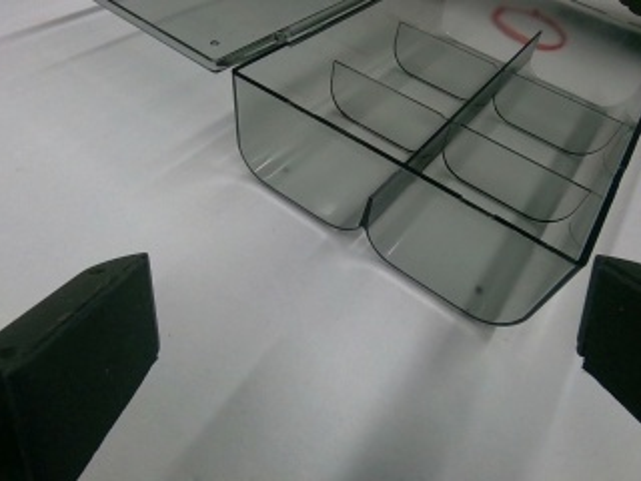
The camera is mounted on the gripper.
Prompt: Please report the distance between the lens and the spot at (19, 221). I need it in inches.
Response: Around 6.1in.

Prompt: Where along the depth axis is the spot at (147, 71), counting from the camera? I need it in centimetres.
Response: 21.9cm from the camera.

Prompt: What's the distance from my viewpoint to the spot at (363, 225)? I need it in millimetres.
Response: That's 149mm.

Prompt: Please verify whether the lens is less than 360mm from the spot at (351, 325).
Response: yes

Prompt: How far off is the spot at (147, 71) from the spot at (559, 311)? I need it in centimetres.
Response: It's about 21.6cm.

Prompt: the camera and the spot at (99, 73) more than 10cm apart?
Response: yes

